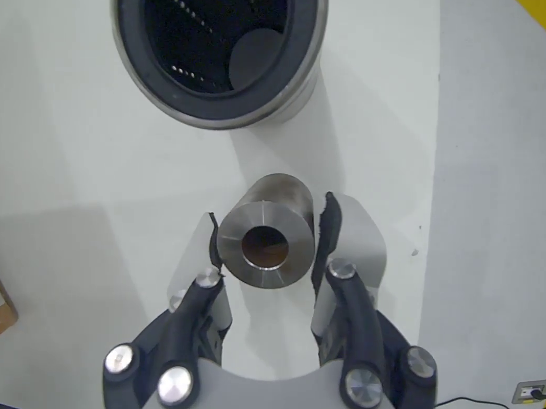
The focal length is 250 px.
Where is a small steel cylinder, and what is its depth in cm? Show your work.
Pixel: (265, 247)
Edges: (218, 231), (313, 231)
Size in the image = 313 - 218 = 95 px
Physical size ≈ 3.4 cm
Distance = focal length * physical size / size in the image = 250 * 3.4 / 95 = 8.9 cm
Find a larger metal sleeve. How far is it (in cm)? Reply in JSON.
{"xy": [220, 34], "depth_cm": 9.5}
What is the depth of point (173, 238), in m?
0.155
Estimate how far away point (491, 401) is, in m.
0.886
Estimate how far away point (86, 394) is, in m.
0.237
